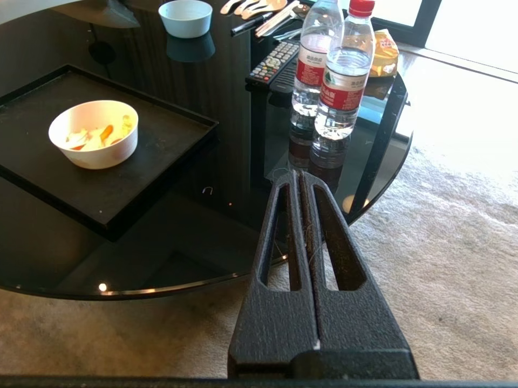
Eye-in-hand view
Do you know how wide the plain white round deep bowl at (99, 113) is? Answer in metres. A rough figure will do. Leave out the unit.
0.12
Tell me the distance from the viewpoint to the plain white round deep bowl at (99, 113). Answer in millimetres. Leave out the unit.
536
